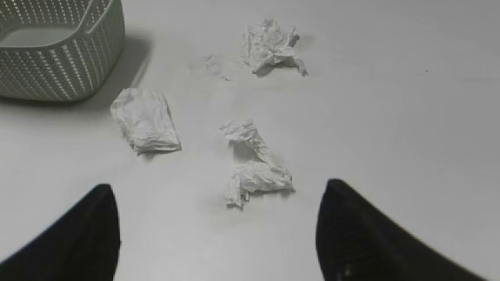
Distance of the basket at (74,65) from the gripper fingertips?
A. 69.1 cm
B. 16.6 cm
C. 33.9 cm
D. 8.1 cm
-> C
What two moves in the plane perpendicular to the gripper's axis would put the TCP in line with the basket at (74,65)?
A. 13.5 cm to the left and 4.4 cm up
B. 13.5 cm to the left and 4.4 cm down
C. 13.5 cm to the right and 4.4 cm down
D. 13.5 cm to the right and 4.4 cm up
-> B
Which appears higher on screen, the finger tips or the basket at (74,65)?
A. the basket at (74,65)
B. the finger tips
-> A
